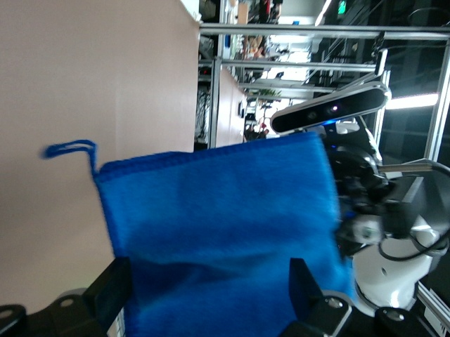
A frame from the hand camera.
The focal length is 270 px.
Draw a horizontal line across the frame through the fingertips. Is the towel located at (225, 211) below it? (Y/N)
N

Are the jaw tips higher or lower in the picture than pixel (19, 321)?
higher

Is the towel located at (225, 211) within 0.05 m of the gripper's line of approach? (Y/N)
Y

